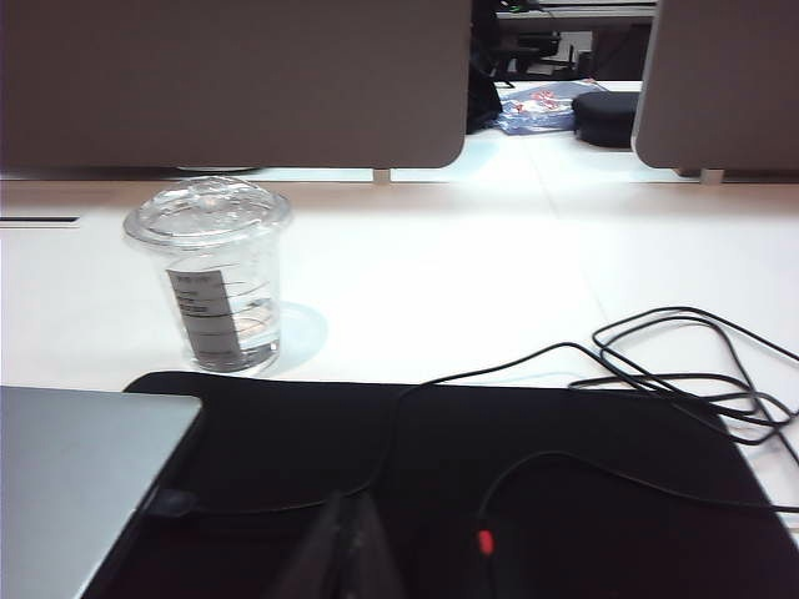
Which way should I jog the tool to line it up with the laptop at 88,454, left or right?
left
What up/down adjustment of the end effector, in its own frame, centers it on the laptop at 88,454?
down 0.130 m
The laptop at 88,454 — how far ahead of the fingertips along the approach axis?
0.133 m
